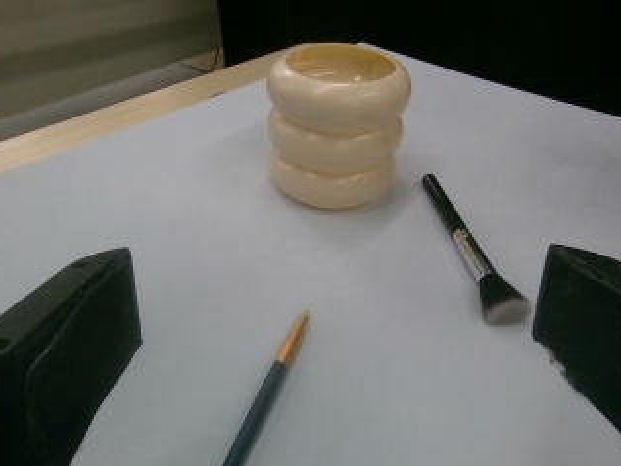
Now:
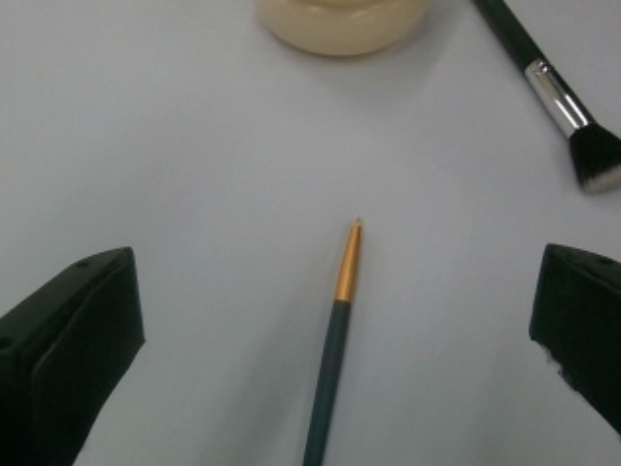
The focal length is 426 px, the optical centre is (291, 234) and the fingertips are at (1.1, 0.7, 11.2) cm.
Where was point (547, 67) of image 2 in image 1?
[467, 234]
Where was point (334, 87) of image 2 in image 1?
[314, 227]
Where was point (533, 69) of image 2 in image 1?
[458, 234]
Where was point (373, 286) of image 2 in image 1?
[309, 360]
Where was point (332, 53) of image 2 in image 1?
[317, 205]
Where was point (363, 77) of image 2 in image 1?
[337, 223]
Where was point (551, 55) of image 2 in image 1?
[470, 227]
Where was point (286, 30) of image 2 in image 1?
[288, 186]
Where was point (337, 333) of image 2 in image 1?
[270, 385]
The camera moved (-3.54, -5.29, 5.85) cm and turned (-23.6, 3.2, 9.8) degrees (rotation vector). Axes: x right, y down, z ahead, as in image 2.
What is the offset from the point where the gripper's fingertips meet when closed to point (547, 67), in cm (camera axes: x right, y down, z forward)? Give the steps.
Match in image 1: (467, 234)
Lens distortion: small
Corrected for the turn = (467, 234) rotated by (23.6, -3.2, -9.8) degrees = (438, 19)
Shift in x = 438 - 547 = -109 px
Pixels from centre = 438 - 291 = 147 px
Depth = (focal length * move right - pixels from centre * move ahead) / shift = (426 * (-3.54) - 147 * 5.85) / (-109) = (-1508.04 - 859.95) / (-109) = -2367.99 / (-109) = 21.7 cm
Right of the camera ~ 13.2 cm
Down from the camera ~ -8.6 cm
Offset = (right, down, depth) - fingertips = (13.2, -8.6, 21.7) - (1.1, 0.7, 11.2) = (12.1, -9.3, 10.5) cm
Would closing now pinch that exact spot? no
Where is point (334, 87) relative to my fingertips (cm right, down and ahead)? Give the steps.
Match in image 1: (314, 227)
Lens distortion: small
Corrected for the turn = (314, 227) rotated by (23.6, -3.2, -9.8) degrees = (273, 38)
Shift in x = 273 - 334 = -61 px
Pixels from centre = 273 - 291 = -18 px
Depth = (focal length * move right - pixels from centre * move ahead) / shift = (426 * (-3.54) - (-18) * 5.85) / (-61) = (-1508.04 - (-105.3)) / (-61) = -1402.74 / (-61) = 23.0 cm
Right of the camera = (x - centre x) * depth / focal length = (334 - 291) * 23.0 / 426 = 2.3 cm
Down from the camera = (y - centre y) * depth / focal length = (87 - 234) * 23.0 / 426 = -7.9 cm
Offset = (right, down, depth) - fingertips = (2.3, -7.9, 23.0) - (1.1, 0.7, 11.2) = (1.2, -8.6, 11.8) cm
Would closing now pinch that exact spot? no
